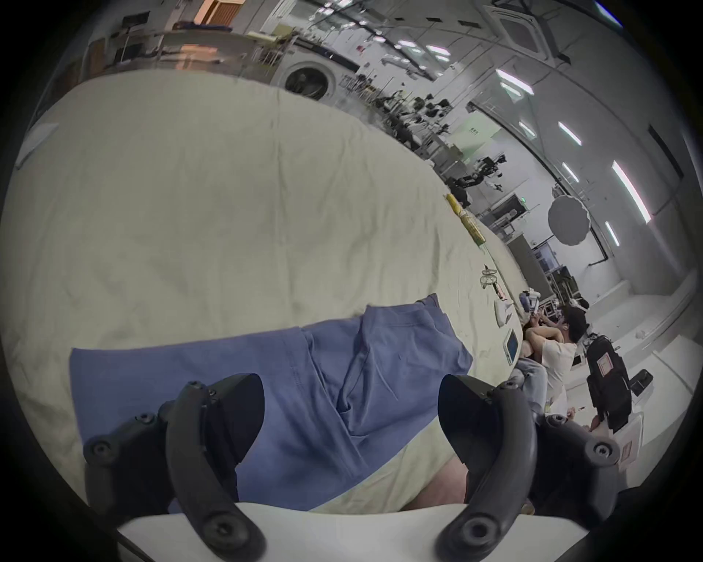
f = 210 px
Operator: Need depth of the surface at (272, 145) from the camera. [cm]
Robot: about 31.1 cm
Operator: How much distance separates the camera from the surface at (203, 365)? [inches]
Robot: about 5.1 in
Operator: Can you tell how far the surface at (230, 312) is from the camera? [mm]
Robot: about 168 mm
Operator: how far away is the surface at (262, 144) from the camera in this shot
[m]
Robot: about 0.296 m
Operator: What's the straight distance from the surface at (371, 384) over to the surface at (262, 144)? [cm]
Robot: about 41.0 cm
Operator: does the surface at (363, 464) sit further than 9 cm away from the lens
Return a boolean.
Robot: true
